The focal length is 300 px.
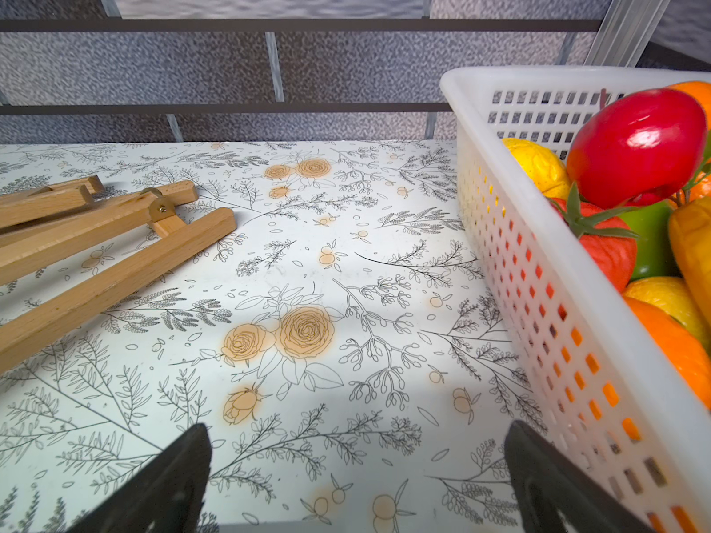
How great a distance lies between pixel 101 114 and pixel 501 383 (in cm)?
54.9

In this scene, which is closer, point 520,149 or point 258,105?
point 520,149

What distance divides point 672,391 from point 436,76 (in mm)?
413

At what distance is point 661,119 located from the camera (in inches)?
6.26

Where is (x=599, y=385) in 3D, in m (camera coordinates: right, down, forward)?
(0.084, 0.038, 0.102)

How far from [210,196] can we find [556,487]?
331 mm

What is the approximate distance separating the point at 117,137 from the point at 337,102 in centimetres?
31.5

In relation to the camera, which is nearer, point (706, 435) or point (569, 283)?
point (706, 435)

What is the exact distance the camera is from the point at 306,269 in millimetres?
242

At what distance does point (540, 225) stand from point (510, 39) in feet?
1.230

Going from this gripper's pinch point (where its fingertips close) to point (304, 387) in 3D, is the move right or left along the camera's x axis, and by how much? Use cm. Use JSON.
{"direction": "left", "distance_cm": 3.1}

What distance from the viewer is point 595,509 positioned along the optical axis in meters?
0.063

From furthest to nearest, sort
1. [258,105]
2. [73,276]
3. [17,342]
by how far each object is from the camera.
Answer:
[258,105] > [73,276] > [17,342]

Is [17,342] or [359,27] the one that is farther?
[359,27]

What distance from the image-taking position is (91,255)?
256 mm

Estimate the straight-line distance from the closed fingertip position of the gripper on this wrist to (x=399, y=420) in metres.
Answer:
0.080

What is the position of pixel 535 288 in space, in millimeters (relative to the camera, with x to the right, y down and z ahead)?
(87, 10, 144)

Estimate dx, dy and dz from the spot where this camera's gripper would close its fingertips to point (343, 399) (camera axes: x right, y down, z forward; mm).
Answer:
(-8, 21, 79)

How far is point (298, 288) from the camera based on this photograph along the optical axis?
0.229 metres

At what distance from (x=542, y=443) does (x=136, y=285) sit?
24.8cm

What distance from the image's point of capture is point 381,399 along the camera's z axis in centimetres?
17.4

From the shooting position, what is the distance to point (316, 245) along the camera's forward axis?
10.22 inches

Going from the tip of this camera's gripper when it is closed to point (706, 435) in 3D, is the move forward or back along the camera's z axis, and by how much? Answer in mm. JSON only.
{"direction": "back", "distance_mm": 28}

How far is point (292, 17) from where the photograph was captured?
0.349 metres

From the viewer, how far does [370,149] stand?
37.4 cm

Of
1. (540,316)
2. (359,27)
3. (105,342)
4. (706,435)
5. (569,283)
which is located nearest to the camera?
(706,435)

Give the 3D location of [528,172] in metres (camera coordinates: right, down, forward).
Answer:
(0.113, -0.057, 0.195)
